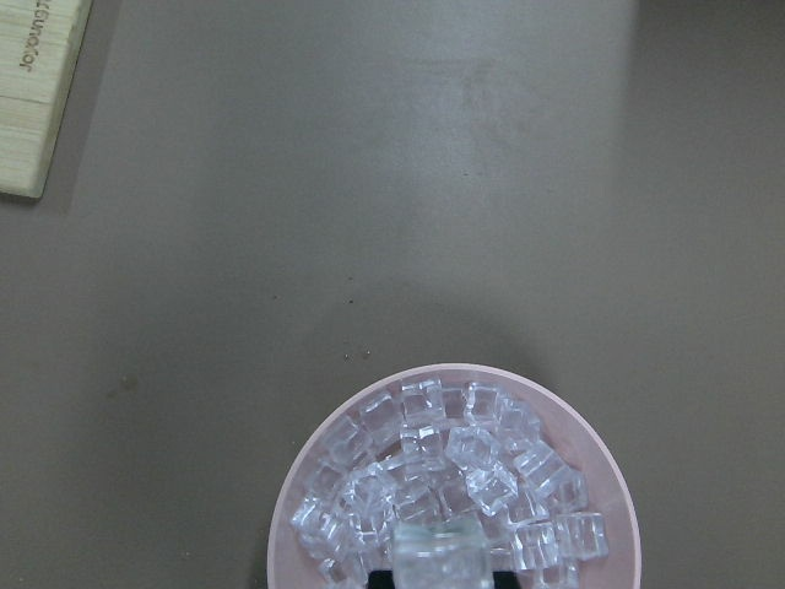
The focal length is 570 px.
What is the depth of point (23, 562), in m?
0.365
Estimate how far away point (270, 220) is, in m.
0.412
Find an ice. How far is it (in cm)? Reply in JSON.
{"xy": [582, 530], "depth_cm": 33.2}
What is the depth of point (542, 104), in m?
0.443
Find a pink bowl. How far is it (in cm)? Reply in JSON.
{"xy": [573, 438], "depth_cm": 32.6}
